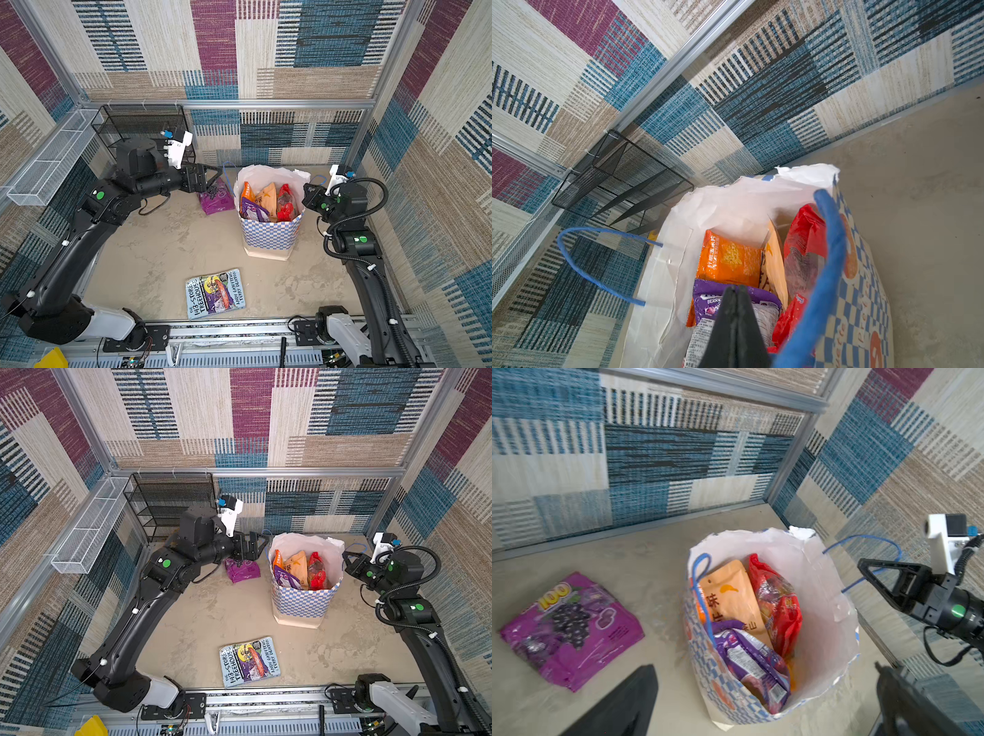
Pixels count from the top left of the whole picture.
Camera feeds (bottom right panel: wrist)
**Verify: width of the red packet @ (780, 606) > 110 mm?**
No.

